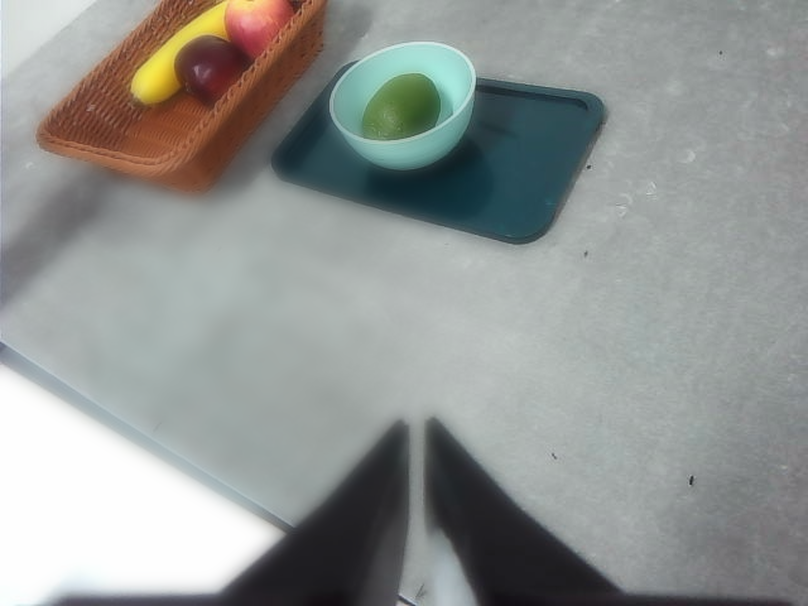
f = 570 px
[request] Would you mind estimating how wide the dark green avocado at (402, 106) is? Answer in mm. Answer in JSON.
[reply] {"answer_mm": 59}
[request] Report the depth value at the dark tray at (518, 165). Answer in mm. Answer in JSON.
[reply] {"answer_mm": 464}
